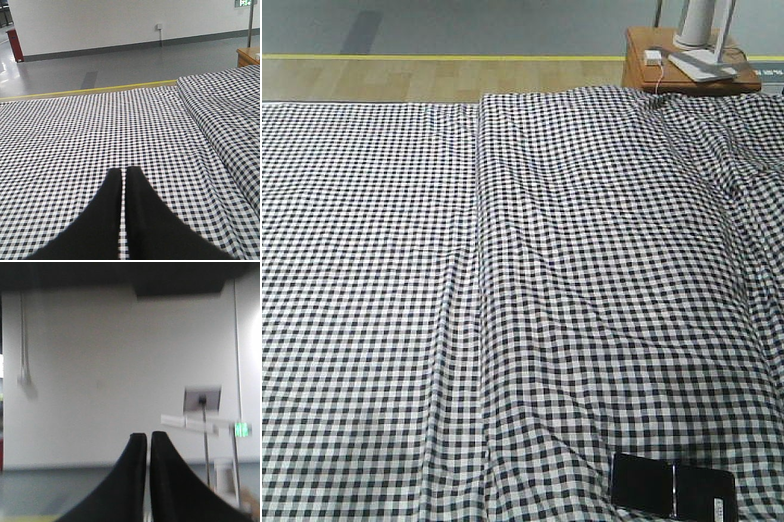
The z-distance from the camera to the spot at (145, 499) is 0.11 m.
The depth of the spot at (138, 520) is 0.06 m.
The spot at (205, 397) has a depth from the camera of 2.11 m.
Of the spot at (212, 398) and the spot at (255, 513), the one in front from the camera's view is the spot at (255, 513).
